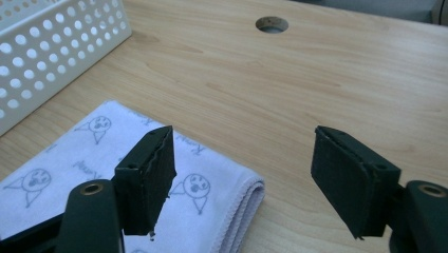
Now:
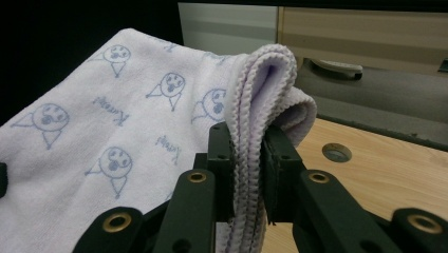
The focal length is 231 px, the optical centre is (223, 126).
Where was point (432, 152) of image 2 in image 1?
[375, 18]
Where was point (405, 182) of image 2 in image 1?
[341, 46]
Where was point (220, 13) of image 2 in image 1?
out of view
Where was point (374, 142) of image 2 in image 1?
[315, 14]
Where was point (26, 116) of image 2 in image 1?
moved
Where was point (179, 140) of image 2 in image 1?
out of view
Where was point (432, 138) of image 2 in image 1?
hidden
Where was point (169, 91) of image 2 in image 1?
out of view
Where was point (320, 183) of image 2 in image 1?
on the gripper
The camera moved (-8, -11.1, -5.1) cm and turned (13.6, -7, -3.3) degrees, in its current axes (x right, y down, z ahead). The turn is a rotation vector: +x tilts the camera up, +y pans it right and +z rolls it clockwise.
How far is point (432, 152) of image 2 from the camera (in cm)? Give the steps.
In image 1: (375, 18)
Lens distortion: small
Without the rotation = (375, 18) rotated by (-13.6, 7, 3.3) degrees = (410, 82)
Shift in y = 82 - 152 = -70 px
Pixels from centre = 82 - 126 = -44 px
Depth = (focal length * move down - pixels from centre * move ahead) / shift = (231 * (-11.1) - (-44) * (-5.1)) / (-70) = (-2564.1 - 224.4) / (-70) = -2788.5 / (-70) = 39.8 cm
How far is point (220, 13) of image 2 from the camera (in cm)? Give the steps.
In image 1: out of view, so can't triangulate
Depth by eye ≈ 140.0 cm
